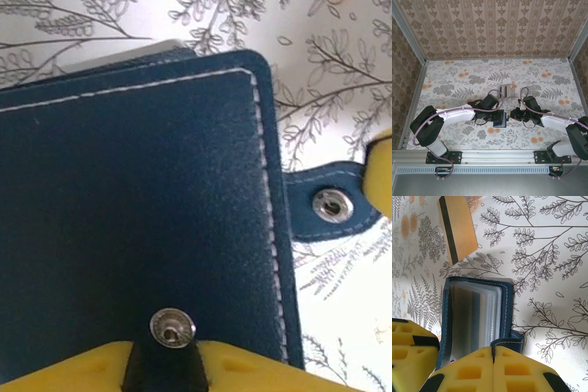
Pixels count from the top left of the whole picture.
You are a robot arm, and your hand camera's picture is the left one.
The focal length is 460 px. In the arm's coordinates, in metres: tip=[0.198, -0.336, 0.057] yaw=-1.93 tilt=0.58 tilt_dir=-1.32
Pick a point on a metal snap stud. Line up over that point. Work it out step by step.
Metal snap stud: pixel (174, 325)
Spot straight below the gripper: (161, 357)
Offset right in the picture ≈ 0.002 m
Offset up in the picture ≈ 0.006 m
Picture right, in the arm's axes = (cos(yaw), sin(yaw)) = (cos(-1.93), sin(-1.93)) = (-0.352, -0.936)
Picture up, in the arm's axes = (-sin(yaw), cos(yaw)) = (0.936, -0.352)
Move = offset right · picture right + offset up · picture up = 0.002 · (-0.352, -0.936) + 0.006 · (0.936, -0.352) = (0.005, -0.004) m
Goal = tip + move = (0.198, -0.336) + (0.005, -0.004) = (0.203, -0.340) m
Distance to move = √(0.005² + (-0.004)²) = 0.006 m
Lined up already (within 0.02 m)? 0.006 < 0.02, so yes
